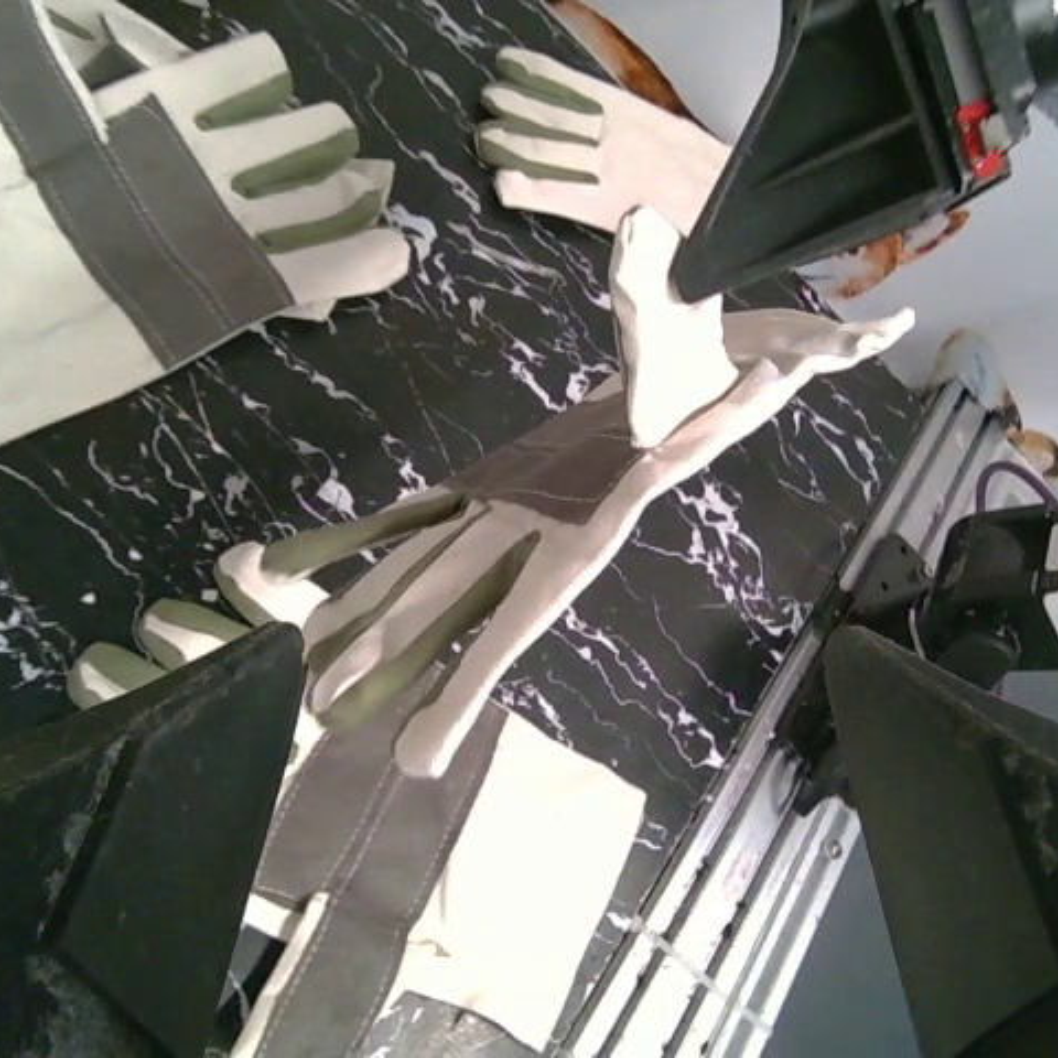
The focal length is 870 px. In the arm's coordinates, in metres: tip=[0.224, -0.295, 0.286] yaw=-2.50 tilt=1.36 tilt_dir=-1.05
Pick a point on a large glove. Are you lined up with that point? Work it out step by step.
Large glove: at (508, 538)
Spot straight below the gripper: (386, 754)
Gap right in the picture ~ 0.032 m
Gap up in the picture ~ 0.072 m
Picture right, in the arm's axes = (cos(yaw), sin(yaw)) = (cos(-2.50), sin(-2.50)) = (-0.801, -0.598)
Picture up, in the arm's axes = (-sin(yaw), cos(yaw)) = (0.598, -0.801)
Move = gap right * picture right + gap up * picture up = 0.032 * (-0.801, -0.598) + 0.072 * (0.598, -0.801) = (0.017, -0.077) m
New position = tip + move = (0.224, -0.295) + (0.017, -0.077) = (0.241, -0.372) m
Distance to move = sqrt(0.017**2 + (-0.077)**2) = 0.079 m
Lined up (within 0.02 m)? 0.079 >= 0.02, so no
